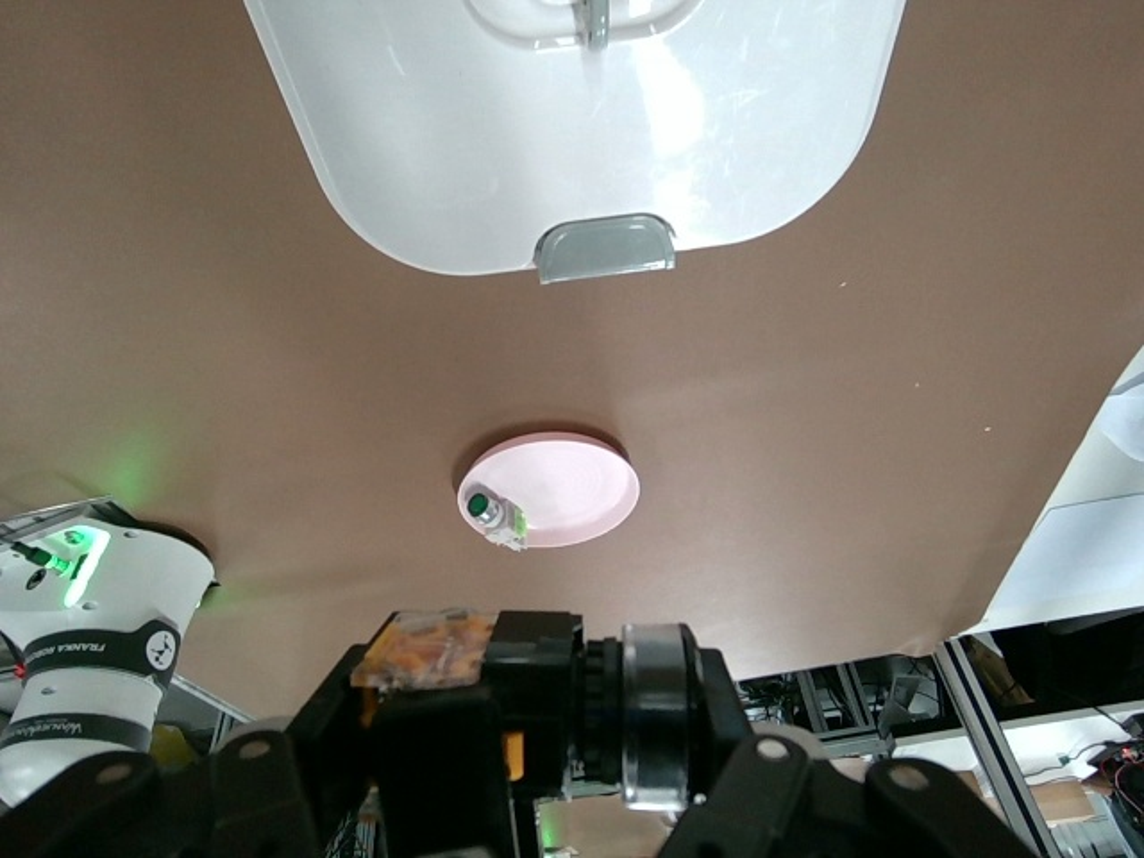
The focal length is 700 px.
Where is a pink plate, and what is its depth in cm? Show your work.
Position in the image: (574, 487)
Endpoints: (458, 489), (639, 489)
Span in the image = 639 − 458 = 181 px
Physical span ≈ 18.2 cm
Depth = focal length × physical span / span in the image = 700 × 18.2 / 181 = 70.4 cm
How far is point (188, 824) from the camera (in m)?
0.103
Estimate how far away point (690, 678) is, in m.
0.135
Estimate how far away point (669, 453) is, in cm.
69.3
